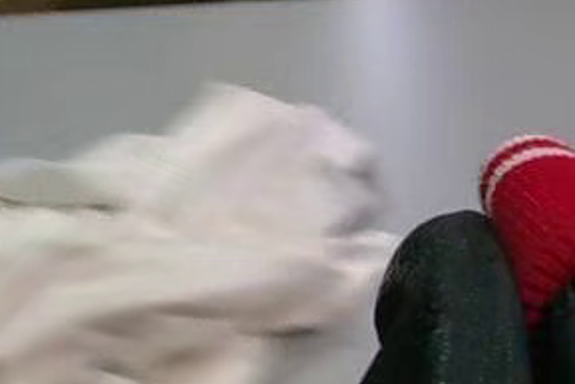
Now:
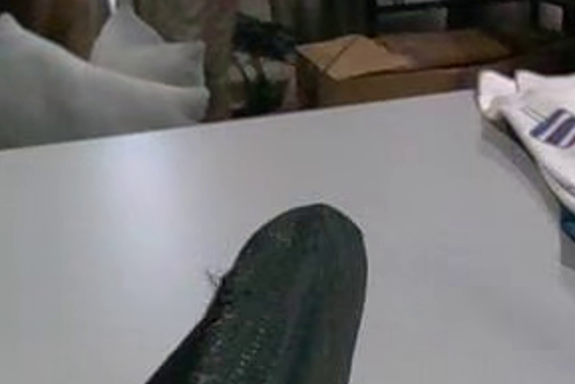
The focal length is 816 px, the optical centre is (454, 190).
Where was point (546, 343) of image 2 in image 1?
out of view
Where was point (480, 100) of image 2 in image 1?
out of view
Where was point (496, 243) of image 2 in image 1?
out of view
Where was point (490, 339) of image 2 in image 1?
out of view
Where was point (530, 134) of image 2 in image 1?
out of view
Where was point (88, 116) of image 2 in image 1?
out of view
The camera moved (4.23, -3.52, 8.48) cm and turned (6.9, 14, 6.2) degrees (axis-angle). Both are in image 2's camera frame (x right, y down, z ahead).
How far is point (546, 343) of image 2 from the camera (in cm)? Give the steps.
Same point in image 1: out of view, so can't triangulate
Estimated depth ≈ 40.4 cm
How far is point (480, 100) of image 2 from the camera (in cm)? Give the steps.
Same point in image 1: out of view, so can't triangulate
Estimated depth ≈ 76.4 cm
